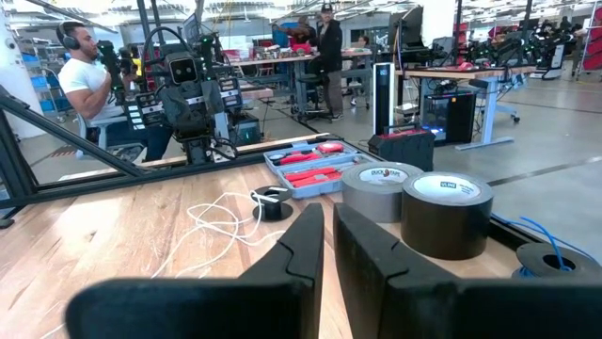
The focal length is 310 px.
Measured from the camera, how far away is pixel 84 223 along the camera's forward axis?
535 mm

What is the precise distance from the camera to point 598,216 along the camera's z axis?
5.940ft

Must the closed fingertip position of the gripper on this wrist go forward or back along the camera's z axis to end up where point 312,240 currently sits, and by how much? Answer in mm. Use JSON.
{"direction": "back", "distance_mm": 35}

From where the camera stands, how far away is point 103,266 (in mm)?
413

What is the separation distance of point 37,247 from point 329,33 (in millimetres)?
4289

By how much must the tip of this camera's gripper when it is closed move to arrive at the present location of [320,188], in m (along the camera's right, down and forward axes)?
(0.026, 0.019, 0.443)

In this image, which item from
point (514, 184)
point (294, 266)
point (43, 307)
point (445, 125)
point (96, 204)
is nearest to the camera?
point (294, 266)

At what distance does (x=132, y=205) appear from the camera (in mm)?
592

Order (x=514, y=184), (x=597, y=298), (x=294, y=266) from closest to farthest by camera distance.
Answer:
(x=597, y=298) → (x=294, y=266) → (x=514, y=184)

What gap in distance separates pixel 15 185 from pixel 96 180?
14.0cm

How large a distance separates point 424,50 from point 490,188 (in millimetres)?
3729

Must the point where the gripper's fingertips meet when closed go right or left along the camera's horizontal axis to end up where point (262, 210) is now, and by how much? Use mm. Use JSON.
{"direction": "left", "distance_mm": 73}

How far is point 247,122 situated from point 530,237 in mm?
2829

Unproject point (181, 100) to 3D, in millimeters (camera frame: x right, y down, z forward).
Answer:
(-214, -121, 543)

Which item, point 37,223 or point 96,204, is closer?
point 37,223

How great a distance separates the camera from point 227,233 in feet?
1.52

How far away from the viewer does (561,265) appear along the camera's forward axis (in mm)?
293

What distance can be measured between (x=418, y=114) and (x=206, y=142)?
3.44 meters

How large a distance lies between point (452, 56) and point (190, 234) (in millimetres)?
3881

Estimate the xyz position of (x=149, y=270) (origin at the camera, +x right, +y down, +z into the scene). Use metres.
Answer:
(-0.198, 0.135, 0.395)

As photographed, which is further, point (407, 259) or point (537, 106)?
point (537, 106)

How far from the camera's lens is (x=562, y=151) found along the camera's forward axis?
9.336 ft

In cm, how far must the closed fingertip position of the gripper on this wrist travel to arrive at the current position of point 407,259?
4.6

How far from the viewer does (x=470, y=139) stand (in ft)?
11.11

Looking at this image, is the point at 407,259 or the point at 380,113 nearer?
the point at 407,259

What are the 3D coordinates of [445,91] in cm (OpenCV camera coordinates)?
(169.2, -88.5, 351.2)

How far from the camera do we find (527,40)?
9.707 feet
